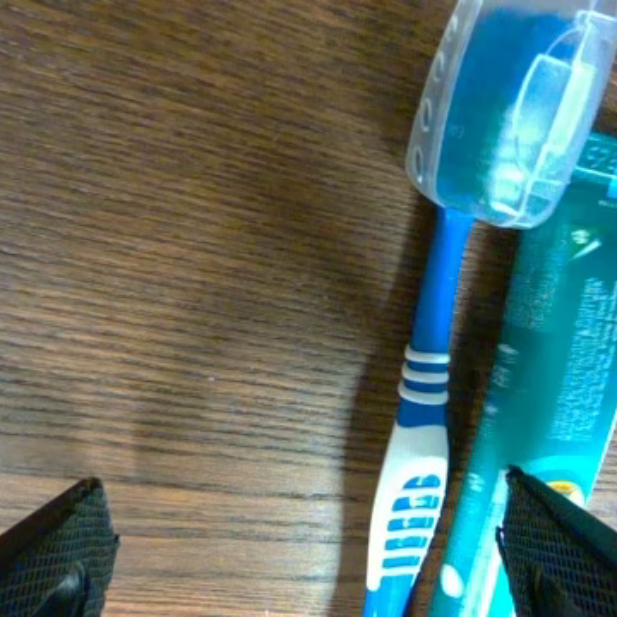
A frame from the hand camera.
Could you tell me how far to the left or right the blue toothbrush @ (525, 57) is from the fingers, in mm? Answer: 29 millimeters to the right
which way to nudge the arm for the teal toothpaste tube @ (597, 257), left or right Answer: right
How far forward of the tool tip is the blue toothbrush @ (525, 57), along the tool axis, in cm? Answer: 1.0 centimeters
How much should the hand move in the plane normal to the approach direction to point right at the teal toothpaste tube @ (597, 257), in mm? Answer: 52 millimeters to the right and 37 millimeters up
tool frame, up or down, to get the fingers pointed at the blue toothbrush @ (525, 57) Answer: up
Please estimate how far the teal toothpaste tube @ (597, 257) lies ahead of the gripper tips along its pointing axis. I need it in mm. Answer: 22 millimeters
